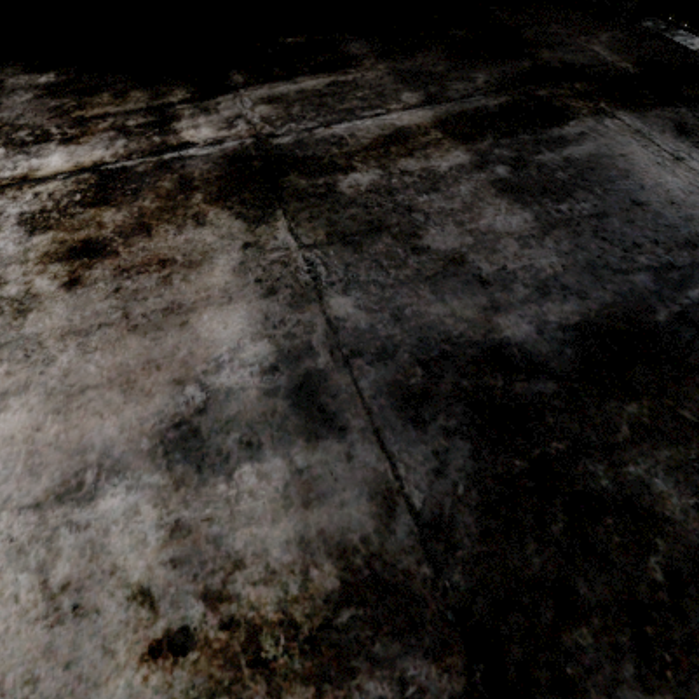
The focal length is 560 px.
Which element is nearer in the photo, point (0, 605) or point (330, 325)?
point (0, 605)

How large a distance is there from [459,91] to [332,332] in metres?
2.91

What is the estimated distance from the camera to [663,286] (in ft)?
10.4

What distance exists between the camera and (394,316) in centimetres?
302

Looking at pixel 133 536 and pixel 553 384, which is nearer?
pixel 133 536

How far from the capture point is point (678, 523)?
2364 millimetres

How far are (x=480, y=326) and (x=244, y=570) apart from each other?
64.1 inches

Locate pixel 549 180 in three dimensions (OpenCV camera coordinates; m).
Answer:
(1.34, -1.16, 3.80)

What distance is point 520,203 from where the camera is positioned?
12.0 feet

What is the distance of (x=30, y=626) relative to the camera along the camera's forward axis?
2.07 metres

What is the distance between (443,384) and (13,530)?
1962 mm

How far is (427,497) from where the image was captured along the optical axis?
7.89ft

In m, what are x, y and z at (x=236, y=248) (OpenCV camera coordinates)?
(-0.72, -0.64, 3.37)

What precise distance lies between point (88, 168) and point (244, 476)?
289 centimetres

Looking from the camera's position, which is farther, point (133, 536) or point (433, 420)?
point (433, 420)

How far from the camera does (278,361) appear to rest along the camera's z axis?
2.82 m

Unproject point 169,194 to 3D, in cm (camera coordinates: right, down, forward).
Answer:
(-128, -110, 373)

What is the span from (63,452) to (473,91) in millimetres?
4161

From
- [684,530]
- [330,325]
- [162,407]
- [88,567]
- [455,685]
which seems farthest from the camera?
[330,325]

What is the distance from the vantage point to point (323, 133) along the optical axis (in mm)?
4233

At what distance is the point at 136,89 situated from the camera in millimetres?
4785

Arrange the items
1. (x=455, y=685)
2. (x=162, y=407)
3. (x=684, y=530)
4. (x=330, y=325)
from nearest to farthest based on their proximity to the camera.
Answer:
1. (x=455, y=685)
2. (x=684, y=530)
3. (x=162, y=407)
4. (x=330, y=325)

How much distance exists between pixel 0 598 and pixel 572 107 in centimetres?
482
